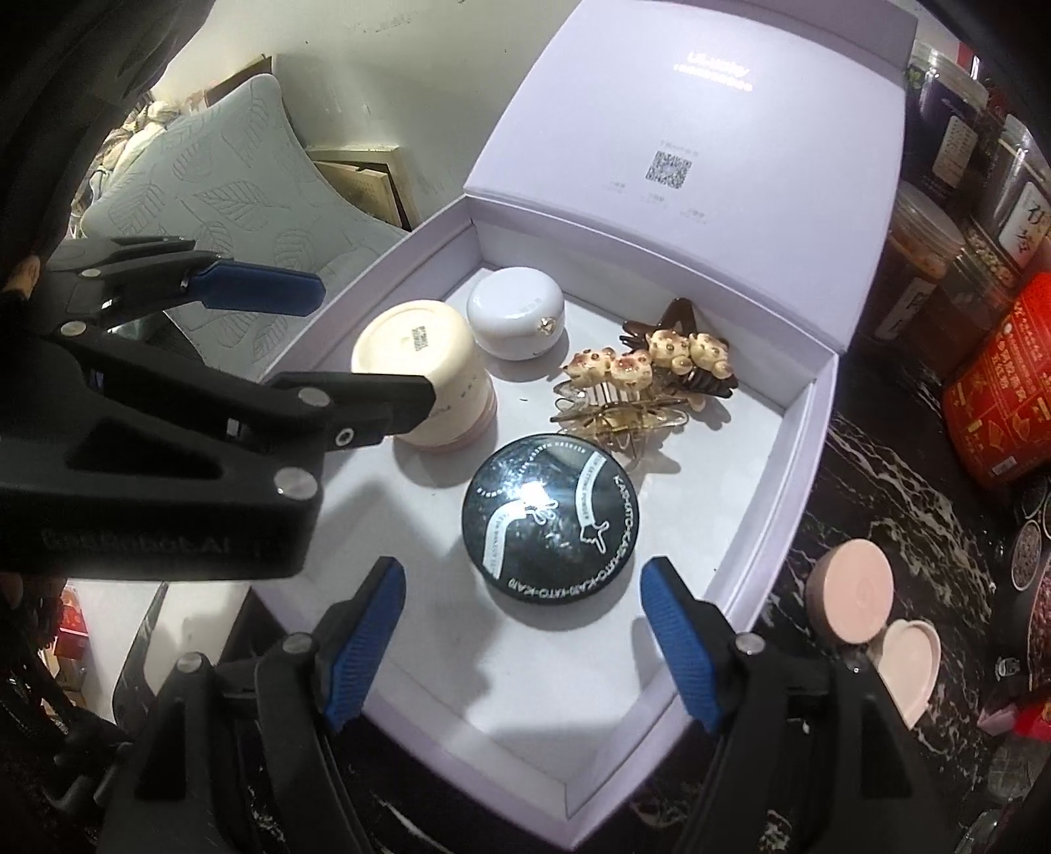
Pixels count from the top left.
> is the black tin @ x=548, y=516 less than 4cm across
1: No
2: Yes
1
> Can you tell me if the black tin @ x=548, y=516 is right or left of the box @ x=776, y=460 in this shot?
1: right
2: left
2
